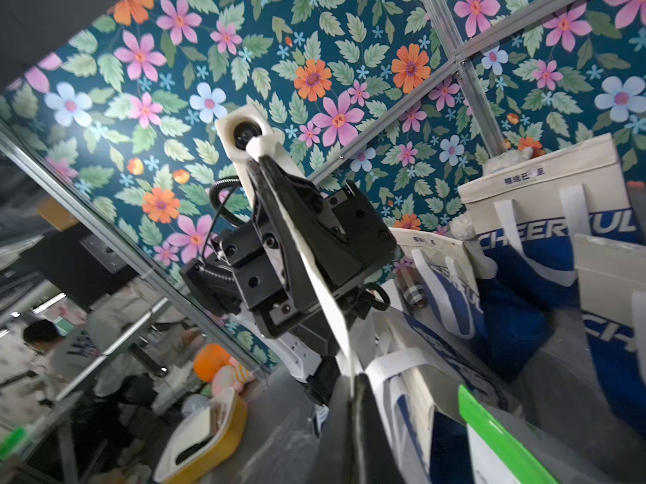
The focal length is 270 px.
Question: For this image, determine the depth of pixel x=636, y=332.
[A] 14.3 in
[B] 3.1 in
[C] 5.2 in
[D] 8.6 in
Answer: [D] 8.6 in

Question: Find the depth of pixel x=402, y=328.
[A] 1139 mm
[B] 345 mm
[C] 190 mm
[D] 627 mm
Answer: [B] 345 mm

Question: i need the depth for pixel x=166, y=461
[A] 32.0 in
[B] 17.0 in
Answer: [A] 32.0 in

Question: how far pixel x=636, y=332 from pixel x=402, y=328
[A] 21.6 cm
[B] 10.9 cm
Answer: [A] 21.6 cm

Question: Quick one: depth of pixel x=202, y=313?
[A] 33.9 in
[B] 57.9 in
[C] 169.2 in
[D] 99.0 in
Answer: [A] 33.9 in

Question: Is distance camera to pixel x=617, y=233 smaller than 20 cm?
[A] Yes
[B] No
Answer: [B] No

